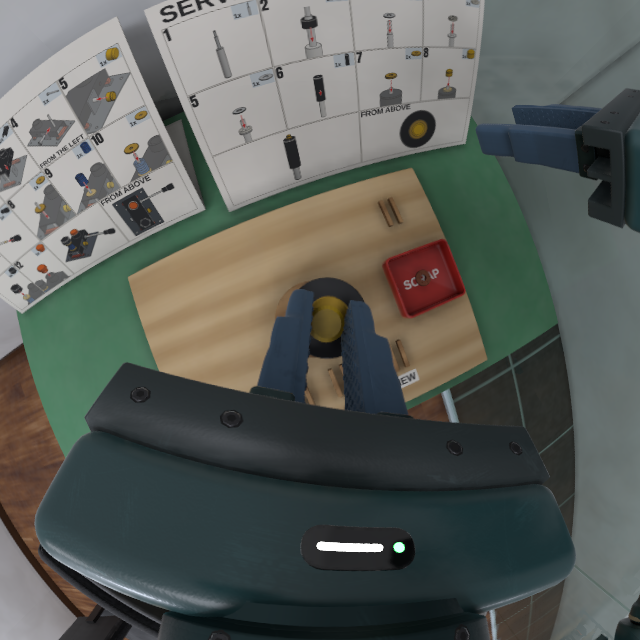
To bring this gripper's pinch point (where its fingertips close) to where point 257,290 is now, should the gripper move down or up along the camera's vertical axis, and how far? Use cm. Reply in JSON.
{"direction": "up", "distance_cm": 3.5}

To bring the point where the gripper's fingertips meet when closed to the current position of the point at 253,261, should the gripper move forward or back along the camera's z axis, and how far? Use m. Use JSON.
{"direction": "forward", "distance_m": 0.244}

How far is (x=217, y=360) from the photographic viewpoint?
39.3cm

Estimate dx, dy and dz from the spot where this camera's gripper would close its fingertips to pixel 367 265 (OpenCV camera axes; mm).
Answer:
(61, -71, 255)

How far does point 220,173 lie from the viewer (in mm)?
349

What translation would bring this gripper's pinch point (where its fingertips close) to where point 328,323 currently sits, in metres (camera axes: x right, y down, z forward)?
(0.000, 0.005, -0.007)

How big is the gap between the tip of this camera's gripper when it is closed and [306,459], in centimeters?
10.4

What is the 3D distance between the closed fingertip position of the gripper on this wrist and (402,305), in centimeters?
25.6

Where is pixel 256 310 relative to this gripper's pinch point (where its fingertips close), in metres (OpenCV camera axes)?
(-0.088, -0.009, 0.245)

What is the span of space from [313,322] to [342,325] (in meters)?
0.014

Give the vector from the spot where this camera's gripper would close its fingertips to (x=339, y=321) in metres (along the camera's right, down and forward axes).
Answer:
(0.006, 0.004, -0.006)

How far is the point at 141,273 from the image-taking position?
1.262 ft

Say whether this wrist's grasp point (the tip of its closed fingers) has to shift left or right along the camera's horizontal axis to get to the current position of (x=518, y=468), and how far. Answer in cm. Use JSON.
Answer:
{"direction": "right", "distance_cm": 4.5}

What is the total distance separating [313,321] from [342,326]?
0.56 inches

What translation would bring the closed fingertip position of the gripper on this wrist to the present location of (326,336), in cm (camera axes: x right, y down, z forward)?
(-0.1, 1.2, -0.7)

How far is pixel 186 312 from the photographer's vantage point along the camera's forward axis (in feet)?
1.280

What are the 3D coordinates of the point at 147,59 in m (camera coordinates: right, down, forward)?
(-0.246, -0.372, 0.270)

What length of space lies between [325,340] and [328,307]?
1.6 cm

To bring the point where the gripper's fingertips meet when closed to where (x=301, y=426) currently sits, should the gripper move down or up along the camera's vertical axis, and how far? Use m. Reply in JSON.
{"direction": "down", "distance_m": 0.026}

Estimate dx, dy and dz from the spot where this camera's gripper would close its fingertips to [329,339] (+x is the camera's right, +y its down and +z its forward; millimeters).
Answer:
(1, 13, -6)
